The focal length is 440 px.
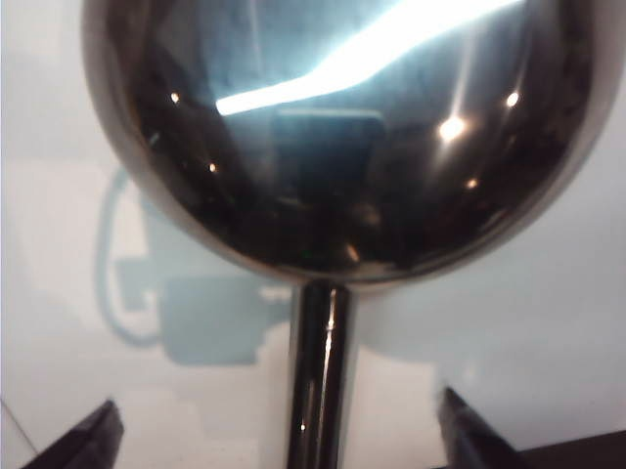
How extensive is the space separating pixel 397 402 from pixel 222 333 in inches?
2.51

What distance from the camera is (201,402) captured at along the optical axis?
0.510 feet

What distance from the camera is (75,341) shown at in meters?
0.15

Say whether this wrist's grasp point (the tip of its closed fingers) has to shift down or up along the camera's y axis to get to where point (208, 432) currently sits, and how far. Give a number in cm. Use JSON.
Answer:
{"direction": "down", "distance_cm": 3.3}

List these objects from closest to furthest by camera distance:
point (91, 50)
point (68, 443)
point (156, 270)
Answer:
point (68, 443) < point (91, 50) < point (156, 270)

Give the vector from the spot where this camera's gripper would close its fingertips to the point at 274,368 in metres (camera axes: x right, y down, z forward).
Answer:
(-0.007, 0.007, 0.055)

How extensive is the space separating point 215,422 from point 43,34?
13.2 cm

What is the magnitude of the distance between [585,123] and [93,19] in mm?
128

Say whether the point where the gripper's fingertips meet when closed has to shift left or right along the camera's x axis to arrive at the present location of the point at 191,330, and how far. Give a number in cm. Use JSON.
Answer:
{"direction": "left", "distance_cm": 3.3}

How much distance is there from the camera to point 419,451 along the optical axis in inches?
6.24

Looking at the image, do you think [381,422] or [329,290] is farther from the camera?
[381,422]

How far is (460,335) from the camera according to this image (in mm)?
142

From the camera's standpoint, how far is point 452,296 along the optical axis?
138mm

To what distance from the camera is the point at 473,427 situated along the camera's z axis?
0.276 feet

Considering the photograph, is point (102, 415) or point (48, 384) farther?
point (48, 384)

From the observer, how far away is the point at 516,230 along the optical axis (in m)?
0.12

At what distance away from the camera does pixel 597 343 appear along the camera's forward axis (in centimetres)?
14.1

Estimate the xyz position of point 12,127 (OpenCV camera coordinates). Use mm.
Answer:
(-88, -31, 126)

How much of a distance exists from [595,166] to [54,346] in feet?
0.58

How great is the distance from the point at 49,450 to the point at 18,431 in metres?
0.11

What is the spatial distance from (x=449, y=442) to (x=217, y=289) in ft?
0.27

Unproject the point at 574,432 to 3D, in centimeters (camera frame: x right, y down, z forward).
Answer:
(8.7, 6.8, 15.3)

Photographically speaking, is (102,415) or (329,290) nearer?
(102,415)

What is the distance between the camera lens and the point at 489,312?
139 mm

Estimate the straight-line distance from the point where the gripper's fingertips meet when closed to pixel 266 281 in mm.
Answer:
50

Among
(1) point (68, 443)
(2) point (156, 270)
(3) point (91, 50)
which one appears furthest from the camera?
(2) point (156, 270)

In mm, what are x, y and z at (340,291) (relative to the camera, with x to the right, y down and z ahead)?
(5, 15, 120)
